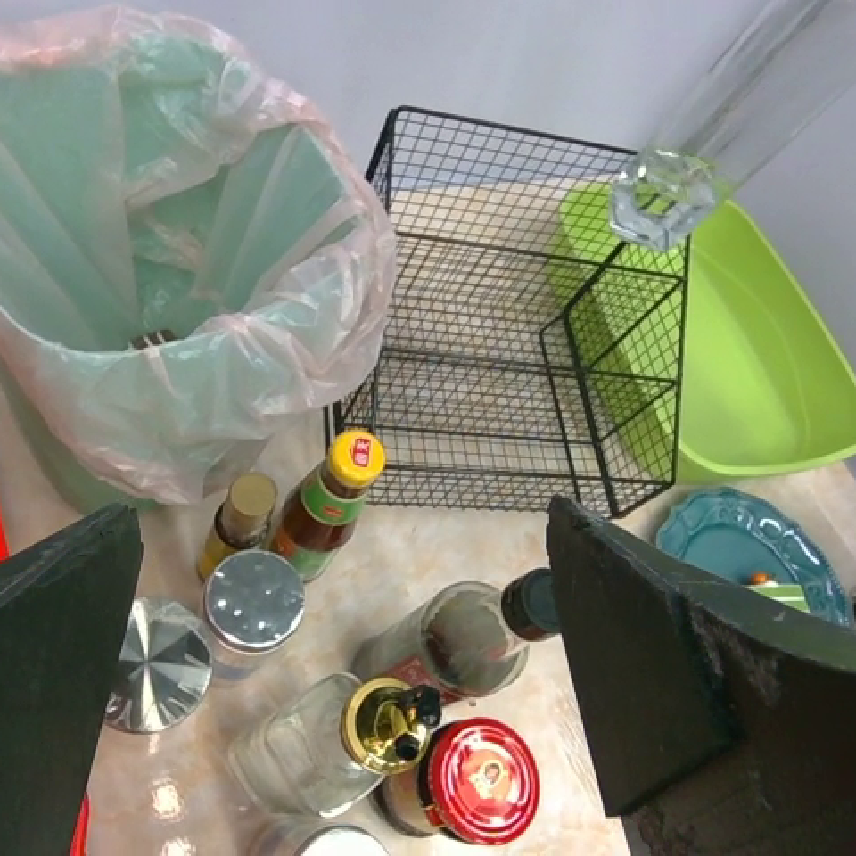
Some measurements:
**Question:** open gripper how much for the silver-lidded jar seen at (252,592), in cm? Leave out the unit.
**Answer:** 5.6

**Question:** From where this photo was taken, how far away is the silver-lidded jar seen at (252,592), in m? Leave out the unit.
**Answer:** 0.394

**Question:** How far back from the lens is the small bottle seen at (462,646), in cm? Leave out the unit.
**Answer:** 37.9

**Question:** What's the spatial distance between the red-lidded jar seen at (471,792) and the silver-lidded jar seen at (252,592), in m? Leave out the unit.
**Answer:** 0.165

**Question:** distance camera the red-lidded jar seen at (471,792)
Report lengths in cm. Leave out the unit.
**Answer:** 38.5

